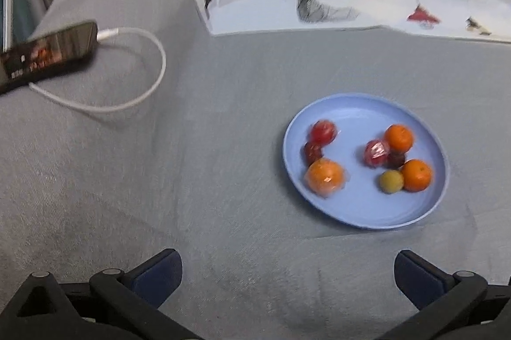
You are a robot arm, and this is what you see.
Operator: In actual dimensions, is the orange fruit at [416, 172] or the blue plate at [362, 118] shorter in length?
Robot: The orange fruit
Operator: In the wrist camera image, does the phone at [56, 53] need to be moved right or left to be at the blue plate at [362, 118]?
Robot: Right
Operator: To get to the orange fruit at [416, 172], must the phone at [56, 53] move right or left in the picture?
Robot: Right
